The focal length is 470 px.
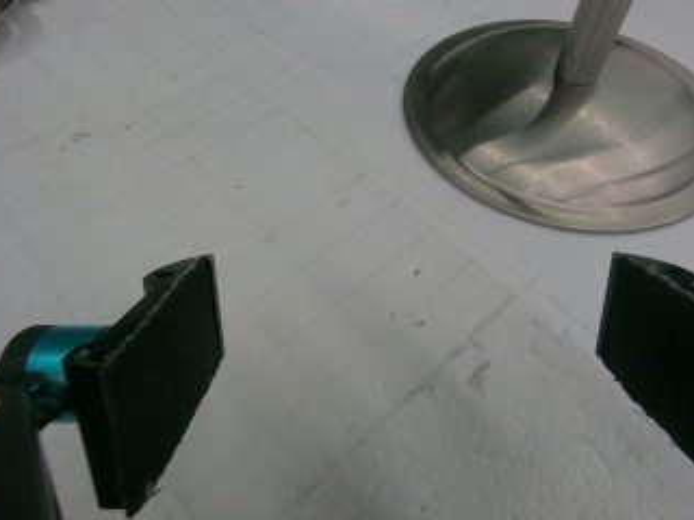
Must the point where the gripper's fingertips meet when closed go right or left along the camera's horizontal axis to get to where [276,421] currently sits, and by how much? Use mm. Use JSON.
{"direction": "left", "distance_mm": 33}

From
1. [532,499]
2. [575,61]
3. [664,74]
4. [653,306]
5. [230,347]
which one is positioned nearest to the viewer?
[653,306]

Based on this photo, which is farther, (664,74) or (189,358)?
(664,74)

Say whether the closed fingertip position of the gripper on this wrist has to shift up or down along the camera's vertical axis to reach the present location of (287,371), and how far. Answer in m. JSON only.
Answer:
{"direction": "down", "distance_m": 0.029}

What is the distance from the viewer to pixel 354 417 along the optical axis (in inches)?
5.49

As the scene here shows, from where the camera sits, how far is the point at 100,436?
0.206 feet

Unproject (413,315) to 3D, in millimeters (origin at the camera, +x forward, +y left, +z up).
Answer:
(158, -22, -19)

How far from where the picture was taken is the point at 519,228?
6.94 inches

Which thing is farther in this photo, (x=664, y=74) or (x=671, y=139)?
(x=664, y=74)

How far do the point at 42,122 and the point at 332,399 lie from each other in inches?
7.60

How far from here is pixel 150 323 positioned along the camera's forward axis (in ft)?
0.241

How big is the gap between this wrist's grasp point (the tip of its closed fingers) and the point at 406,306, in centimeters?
4.9

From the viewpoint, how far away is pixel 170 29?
0.267 metres

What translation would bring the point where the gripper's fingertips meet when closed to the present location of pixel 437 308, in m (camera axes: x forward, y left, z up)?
(0.047, -0.019, -0.010)

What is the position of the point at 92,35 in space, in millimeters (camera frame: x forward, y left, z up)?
(266, 143, 126)

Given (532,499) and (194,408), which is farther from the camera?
(532,499)

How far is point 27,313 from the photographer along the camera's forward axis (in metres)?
0.165

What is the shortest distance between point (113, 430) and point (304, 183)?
14.3 cm

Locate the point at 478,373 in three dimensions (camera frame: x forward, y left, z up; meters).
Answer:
(0.145, -0.041, -0.035)

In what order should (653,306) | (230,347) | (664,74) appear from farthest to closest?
(664,74), (230,347), (653,306)

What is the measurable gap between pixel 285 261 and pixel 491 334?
0.250 feet

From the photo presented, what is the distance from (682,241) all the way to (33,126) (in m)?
0.281

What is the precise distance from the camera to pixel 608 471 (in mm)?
127

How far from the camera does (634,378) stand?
0.293 ft

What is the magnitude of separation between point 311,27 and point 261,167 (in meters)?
0.112

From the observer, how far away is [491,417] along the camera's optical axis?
137 mm

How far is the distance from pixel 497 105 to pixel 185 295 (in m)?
0.173
